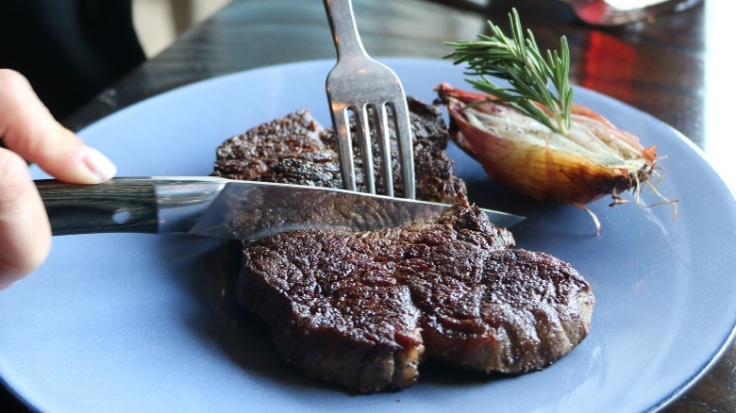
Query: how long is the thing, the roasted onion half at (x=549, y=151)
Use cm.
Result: The estimated length of the roasted onion half at (x=549, y=151) is 8.7 centimeters.
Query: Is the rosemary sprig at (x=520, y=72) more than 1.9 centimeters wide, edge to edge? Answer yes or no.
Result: Yes
